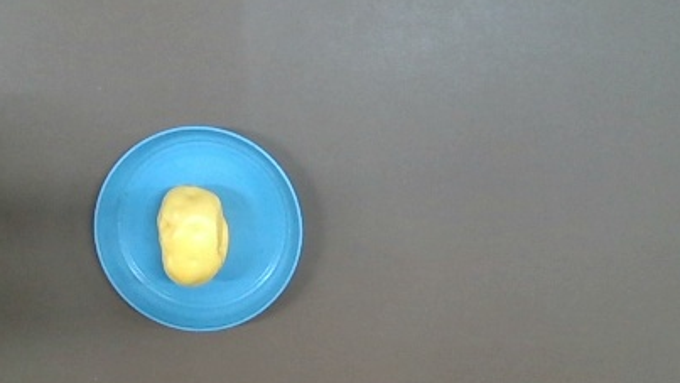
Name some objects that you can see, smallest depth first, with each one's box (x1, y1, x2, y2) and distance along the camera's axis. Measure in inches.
yellow potato: [157, 186, 229, 287]; 23.0 in
blue plate: [94, 127, 304, 331]; 24.8 in

